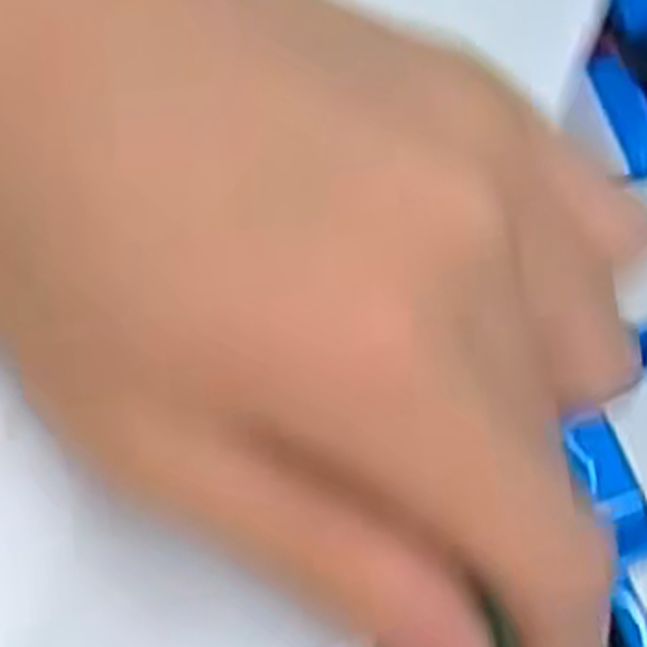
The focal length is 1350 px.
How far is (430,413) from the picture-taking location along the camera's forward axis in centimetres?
18.9

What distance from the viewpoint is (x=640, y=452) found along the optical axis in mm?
301

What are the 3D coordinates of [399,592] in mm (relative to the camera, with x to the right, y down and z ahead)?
(11, 40, 197)

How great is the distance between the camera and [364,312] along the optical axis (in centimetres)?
18.6

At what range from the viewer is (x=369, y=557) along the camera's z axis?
198 mm

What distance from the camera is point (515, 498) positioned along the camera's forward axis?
0.196m

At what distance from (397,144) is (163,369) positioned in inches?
1.85

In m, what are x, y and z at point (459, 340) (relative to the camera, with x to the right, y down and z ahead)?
(0.019, 0.002, 0.186)

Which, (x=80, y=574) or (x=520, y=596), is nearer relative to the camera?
(x=520, y=596)

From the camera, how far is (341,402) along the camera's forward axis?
189mm

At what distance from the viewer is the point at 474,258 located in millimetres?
188

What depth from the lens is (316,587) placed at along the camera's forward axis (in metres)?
0.203

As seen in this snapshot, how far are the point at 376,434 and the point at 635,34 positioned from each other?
18.2 centimetres

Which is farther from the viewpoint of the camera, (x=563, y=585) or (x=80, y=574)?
(x=80, y=574)

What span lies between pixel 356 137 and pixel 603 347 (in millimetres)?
58

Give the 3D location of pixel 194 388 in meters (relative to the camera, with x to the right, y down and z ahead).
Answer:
(-0.018, 0.009, 0.197)

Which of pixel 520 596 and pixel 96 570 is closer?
pixel 520 596

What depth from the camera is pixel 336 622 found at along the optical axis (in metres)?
0.203

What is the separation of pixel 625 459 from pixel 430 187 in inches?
5.08

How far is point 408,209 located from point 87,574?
85mm

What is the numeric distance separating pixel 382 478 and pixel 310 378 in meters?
0.018
